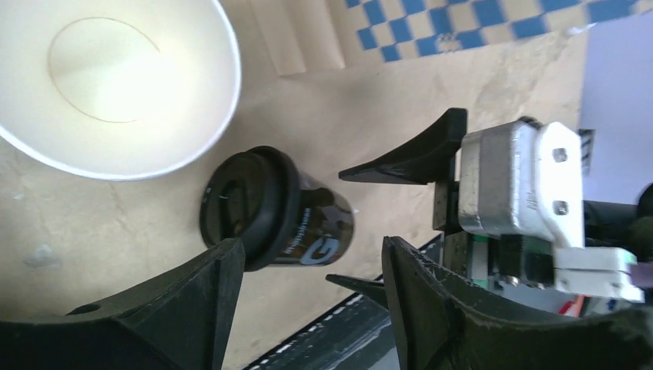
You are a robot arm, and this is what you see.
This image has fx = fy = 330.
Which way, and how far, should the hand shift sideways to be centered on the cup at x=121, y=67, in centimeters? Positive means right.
-12.5

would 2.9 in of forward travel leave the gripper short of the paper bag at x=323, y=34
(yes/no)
yes

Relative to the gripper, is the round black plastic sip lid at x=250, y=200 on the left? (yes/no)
yes

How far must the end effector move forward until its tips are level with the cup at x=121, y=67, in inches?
4.5

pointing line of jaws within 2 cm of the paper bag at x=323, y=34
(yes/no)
no

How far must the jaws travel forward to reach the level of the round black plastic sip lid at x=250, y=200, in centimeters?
5.3

